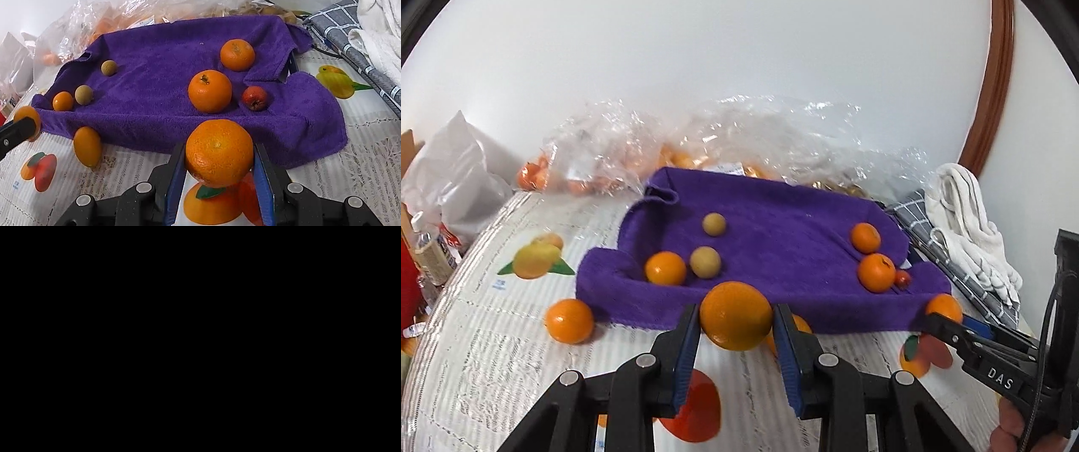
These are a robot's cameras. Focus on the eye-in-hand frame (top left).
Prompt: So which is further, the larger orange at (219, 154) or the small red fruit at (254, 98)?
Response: the small red fruit

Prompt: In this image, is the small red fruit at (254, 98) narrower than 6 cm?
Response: yes

